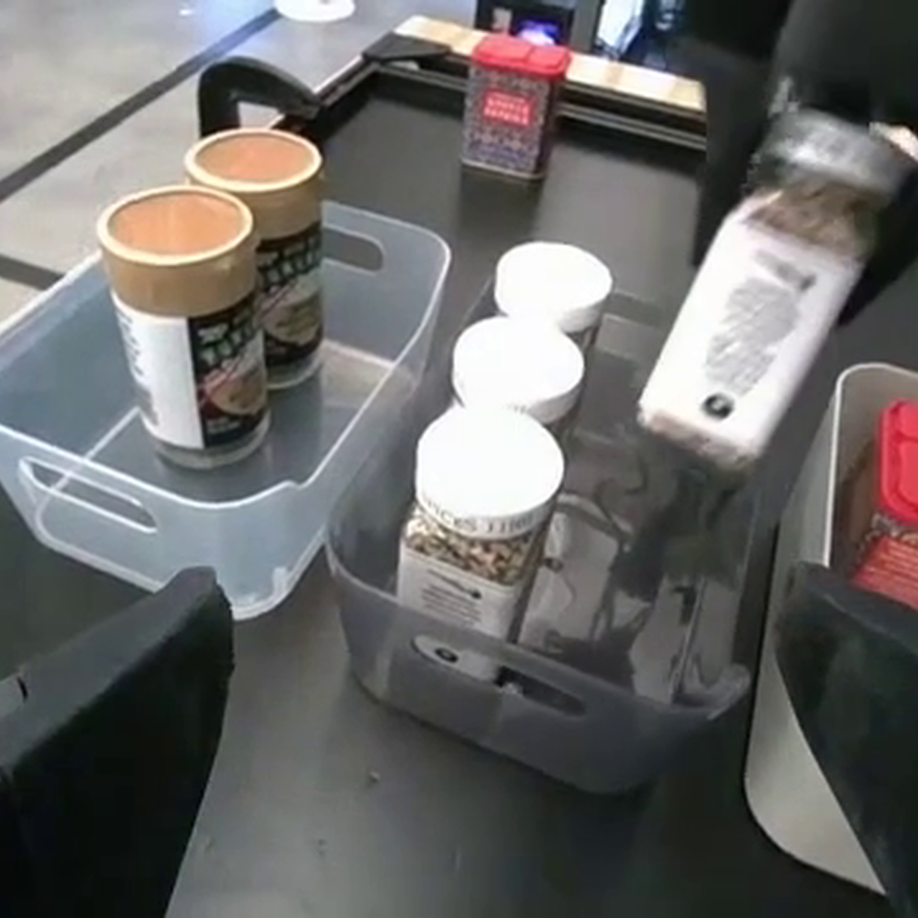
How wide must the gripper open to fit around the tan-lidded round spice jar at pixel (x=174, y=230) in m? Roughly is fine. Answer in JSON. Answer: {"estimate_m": 0.05}
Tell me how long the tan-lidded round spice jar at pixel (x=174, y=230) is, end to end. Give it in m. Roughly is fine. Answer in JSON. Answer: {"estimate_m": 0.12}
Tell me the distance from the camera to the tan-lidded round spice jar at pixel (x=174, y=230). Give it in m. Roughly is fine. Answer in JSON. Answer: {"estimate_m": 0.33}
